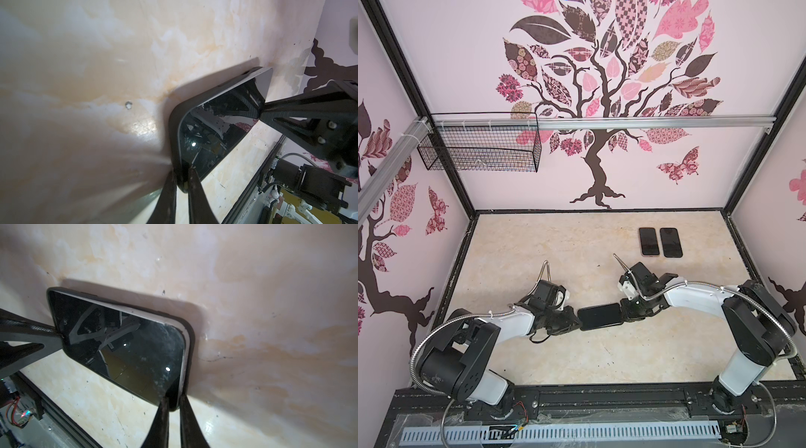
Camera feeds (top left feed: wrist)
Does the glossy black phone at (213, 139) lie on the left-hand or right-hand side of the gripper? right
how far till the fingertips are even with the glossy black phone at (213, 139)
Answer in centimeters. 2.3 cm
